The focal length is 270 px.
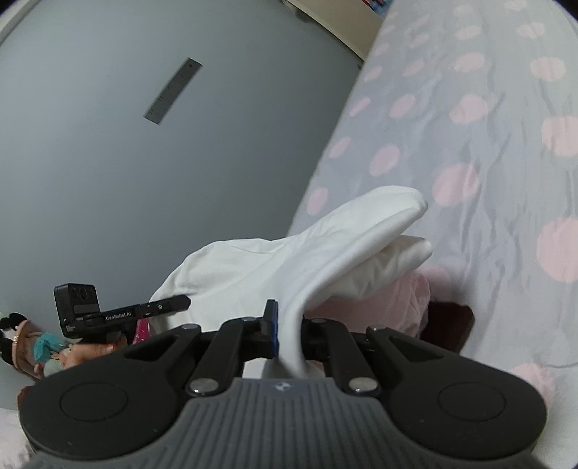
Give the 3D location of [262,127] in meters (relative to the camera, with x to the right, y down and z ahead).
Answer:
(-0.131, -0.632, 1.381)

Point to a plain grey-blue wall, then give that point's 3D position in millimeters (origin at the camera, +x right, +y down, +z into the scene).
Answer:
(108,180), at (-868, -305, 1083)

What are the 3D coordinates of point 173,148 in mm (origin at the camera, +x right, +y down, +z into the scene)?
(-564, -469, 1202)

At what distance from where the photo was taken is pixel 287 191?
1.477m

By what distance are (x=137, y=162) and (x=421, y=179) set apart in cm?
123.7

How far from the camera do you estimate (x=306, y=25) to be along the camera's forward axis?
1385 millimetres

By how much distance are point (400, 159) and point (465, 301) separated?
0.295 metres

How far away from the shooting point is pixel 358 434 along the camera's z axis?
0.043 meters

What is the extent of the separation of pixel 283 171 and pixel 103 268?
1092 millimetres

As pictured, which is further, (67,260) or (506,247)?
(67,260)

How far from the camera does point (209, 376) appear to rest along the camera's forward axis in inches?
2.44

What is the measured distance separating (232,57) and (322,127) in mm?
687

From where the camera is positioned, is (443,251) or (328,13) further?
(328,13)

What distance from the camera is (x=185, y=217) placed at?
1.279m

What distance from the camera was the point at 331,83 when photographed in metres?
1.521

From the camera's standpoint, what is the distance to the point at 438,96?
0.420 m

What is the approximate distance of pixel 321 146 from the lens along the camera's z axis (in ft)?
5.048
